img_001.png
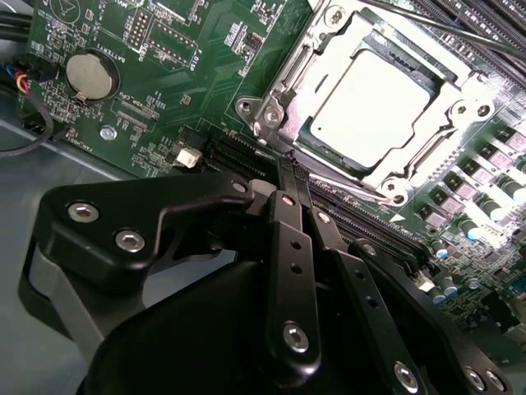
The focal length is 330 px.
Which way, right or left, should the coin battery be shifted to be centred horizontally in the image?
right
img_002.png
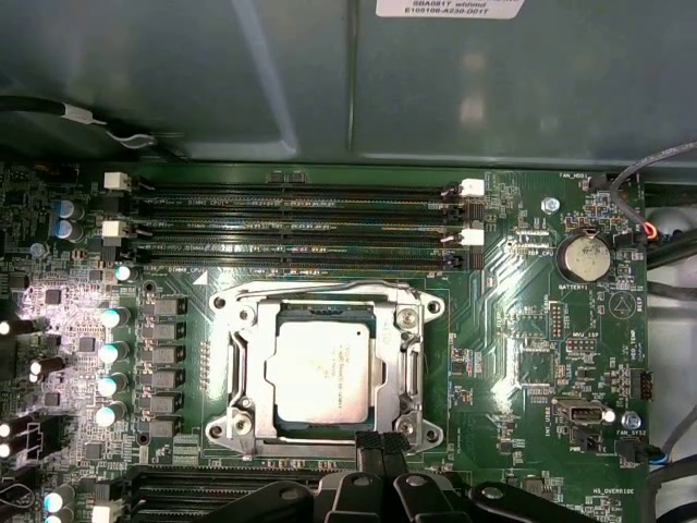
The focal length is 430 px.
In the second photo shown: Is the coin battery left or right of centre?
right
